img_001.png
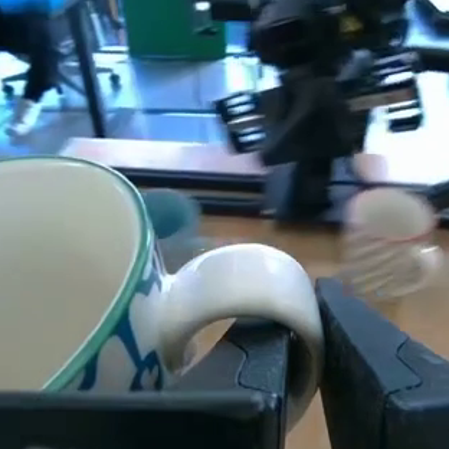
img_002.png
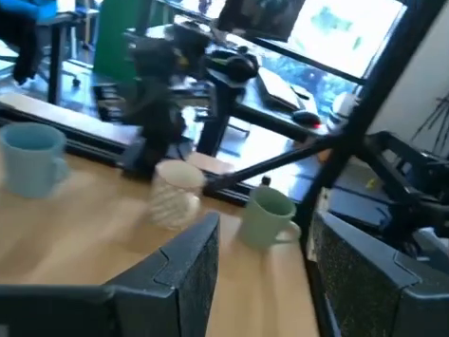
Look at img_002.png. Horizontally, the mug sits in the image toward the left.
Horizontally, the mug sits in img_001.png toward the right.
